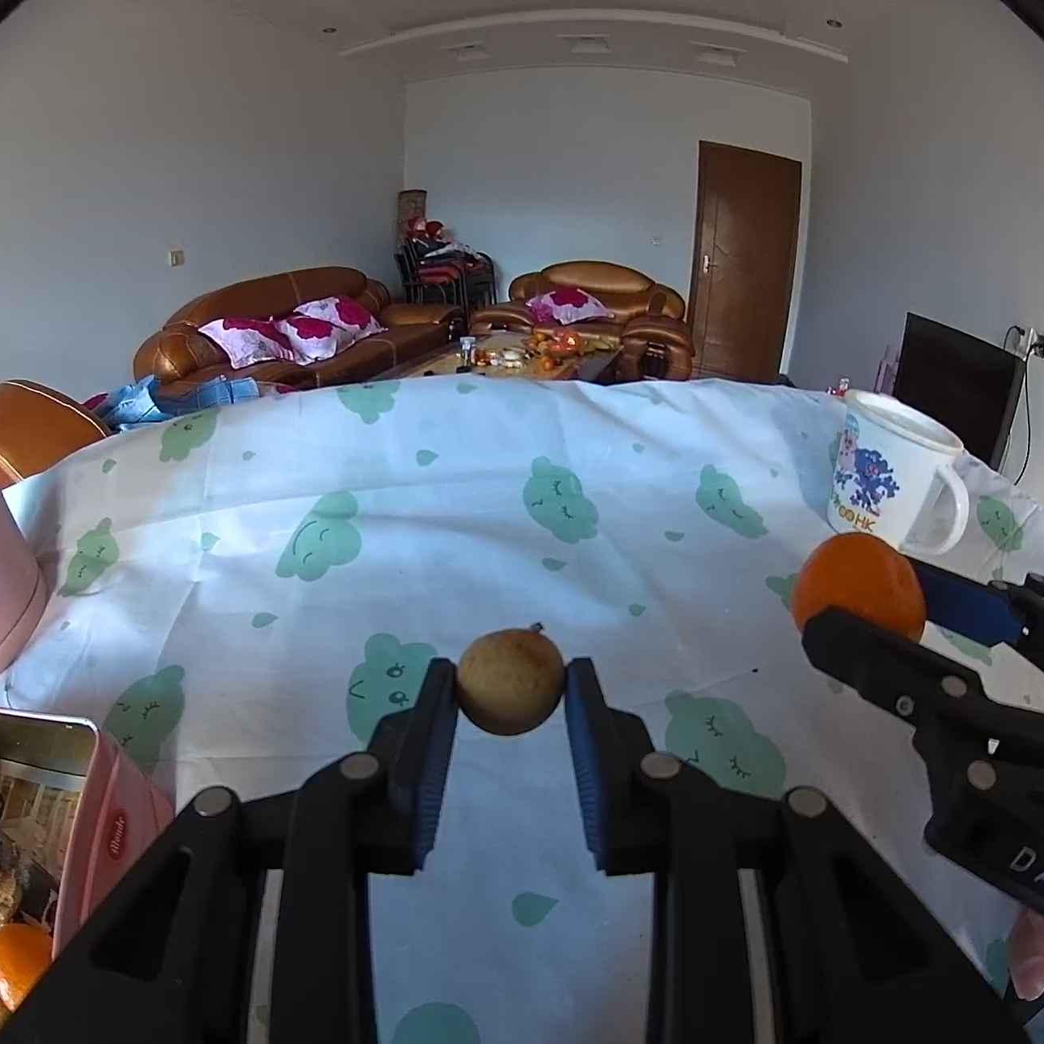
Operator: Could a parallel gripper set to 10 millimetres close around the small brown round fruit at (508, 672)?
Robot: no
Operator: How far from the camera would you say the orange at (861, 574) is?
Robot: roughly 111 millimetres
